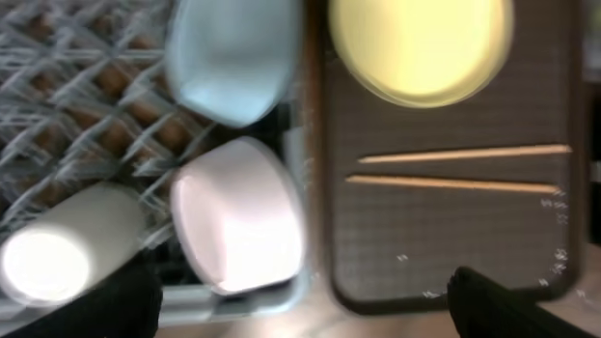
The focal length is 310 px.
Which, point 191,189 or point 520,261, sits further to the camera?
point 520,261

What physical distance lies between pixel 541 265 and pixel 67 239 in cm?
46.2

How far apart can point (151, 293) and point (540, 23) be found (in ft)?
1.47

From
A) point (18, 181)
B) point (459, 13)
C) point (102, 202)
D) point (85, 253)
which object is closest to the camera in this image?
point (85, 253)

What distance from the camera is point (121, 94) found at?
0.967 feet

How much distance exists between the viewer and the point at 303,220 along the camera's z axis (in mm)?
223

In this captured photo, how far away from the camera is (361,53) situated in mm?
322

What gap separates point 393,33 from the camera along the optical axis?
12.84 inches

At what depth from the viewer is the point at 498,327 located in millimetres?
71

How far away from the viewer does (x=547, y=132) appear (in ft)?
1.14

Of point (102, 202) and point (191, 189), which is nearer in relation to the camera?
point (191, 189)

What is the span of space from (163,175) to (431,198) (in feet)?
0.91

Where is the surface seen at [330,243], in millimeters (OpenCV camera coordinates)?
(32, 78, 328)

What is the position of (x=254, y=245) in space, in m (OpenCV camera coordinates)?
(-0.029, 0.049, 0.200)

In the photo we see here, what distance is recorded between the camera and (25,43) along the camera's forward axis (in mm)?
283

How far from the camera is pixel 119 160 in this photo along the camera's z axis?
0.970 ft

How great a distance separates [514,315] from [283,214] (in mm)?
149

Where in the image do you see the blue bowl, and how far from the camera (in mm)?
(232, 59), 199 mm
